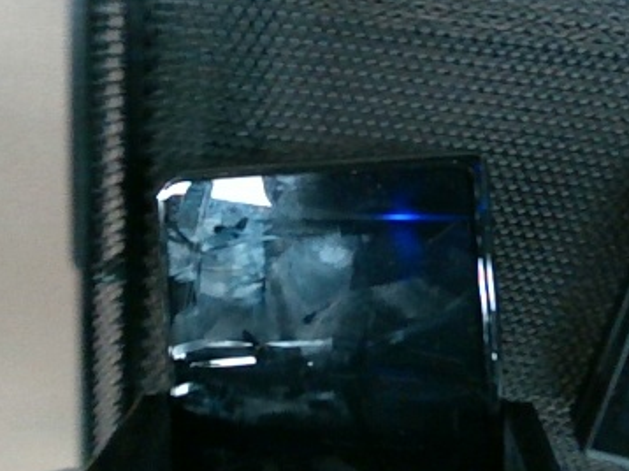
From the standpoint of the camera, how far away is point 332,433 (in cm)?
15.3

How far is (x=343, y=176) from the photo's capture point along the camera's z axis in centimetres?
14.6

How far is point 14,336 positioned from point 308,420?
0.241 meters

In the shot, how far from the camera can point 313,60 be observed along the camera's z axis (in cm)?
27.8

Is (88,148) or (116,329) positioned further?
(116,329)

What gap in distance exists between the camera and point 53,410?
0.359 meters

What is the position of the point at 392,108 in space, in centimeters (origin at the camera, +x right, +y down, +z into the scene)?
(3.3, -5.3, 27.9)

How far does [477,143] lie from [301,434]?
0.542 ft

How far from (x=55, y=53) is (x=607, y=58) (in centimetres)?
23.4

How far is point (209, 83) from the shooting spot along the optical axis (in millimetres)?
287

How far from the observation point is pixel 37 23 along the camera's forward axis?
11.70 inches

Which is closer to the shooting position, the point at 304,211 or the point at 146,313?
the point at 304,211

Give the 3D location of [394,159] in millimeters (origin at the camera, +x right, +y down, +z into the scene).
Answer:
(17, -17, 145)

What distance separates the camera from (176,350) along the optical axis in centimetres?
15.6

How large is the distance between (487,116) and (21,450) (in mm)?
285

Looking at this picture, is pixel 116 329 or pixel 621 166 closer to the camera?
pixel 116 329

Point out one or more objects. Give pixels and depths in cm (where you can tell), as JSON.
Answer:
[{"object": "mesh tray", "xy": [524, 55]}, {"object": "squarish black phone", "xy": [331, 336], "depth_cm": 15.1}]

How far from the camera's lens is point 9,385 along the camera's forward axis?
357 mm
